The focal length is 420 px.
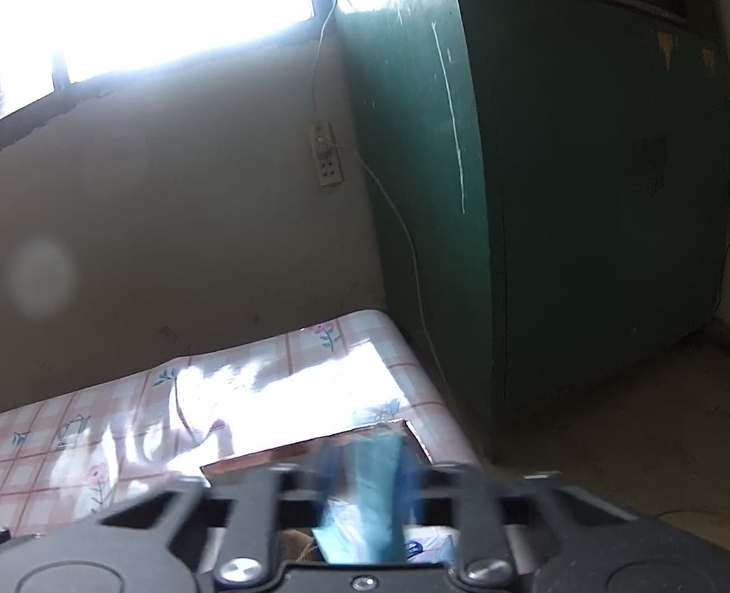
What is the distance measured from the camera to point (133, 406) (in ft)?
1.437

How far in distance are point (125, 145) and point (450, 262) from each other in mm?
810

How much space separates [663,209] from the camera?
0.662m

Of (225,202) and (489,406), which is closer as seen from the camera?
(489,406)

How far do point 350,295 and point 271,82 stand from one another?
62.6 centimetres

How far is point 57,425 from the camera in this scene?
0.424 m

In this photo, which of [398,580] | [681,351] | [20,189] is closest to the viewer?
[398,580]

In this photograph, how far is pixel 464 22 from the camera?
1.492ft

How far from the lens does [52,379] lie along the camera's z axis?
97.4 cm

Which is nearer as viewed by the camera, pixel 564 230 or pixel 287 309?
pixel 564 230

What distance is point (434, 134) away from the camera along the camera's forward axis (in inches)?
25.30

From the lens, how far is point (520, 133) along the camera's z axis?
20.91 inches

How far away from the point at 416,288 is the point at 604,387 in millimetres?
523

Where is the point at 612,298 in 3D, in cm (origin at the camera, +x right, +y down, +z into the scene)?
(46.3, -0.8, 69.8)

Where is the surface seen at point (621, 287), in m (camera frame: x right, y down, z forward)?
(0.482, -0.029, 0.695)

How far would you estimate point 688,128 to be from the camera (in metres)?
0.612

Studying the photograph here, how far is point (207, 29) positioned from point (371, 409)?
1039 millimetres

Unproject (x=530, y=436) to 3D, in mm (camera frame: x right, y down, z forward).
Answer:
(358, 293, 824)

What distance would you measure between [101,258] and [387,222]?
0.734m

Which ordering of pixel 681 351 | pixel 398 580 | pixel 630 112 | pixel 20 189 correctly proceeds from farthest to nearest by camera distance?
1. pixel 681 351
2. pixel 20 189
3. pixel 630 112
4. pixel 398 580

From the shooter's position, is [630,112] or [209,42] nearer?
[630,112]

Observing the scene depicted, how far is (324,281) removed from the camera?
45.87 inches

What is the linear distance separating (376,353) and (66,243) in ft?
3.013
